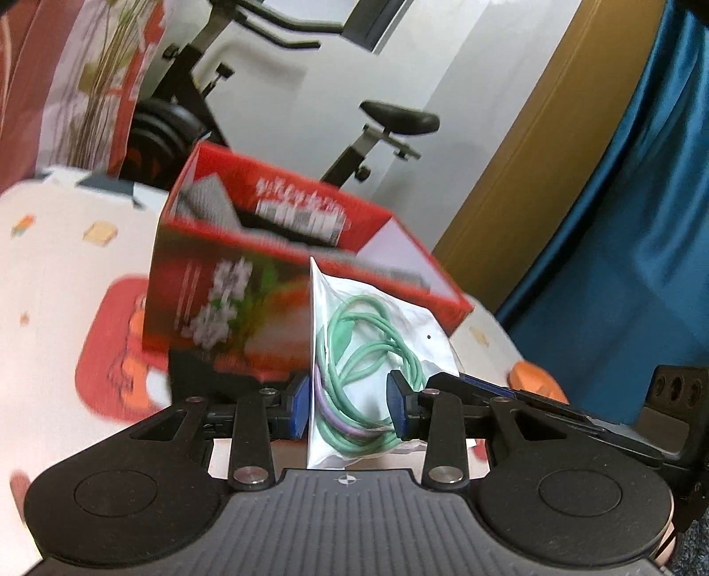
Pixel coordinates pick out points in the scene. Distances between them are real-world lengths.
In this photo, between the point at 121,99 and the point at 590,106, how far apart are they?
3.875ft

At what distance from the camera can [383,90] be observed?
1076 mm

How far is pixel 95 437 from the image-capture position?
0.16 m

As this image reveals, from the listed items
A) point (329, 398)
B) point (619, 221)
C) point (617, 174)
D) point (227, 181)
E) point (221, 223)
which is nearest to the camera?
point (329, 398)

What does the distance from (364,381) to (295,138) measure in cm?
116.8

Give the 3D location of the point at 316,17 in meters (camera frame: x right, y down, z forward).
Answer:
(-0.129, -1.093, 0.933)

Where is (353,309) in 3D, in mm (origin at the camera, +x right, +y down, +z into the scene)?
(2, 6, 181)

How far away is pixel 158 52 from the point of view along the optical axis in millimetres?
631

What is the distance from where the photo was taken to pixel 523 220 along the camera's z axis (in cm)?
81.1

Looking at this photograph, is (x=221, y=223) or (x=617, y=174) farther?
(x=617, y=174)

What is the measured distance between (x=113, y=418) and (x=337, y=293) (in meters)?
0.19

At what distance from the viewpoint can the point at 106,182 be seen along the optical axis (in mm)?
411

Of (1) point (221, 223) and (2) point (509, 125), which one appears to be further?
(2) point (509, 125)

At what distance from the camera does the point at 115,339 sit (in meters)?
0.23

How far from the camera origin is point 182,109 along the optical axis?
28.65 inches

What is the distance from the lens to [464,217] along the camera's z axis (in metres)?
0.81

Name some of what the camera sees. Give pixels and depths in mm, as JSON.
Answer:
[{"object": "blue curtain", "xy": [620, 222], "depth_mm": 489}, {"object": "exercise bike", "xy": [389, 120], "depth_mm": 859}, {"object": "patterned tablecloth", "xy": [66, 266], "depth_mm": 253}, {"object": "red strawberry box", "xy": [212, 283], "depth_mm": 225}]

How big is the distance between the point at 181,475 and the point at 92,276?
1.052 feet
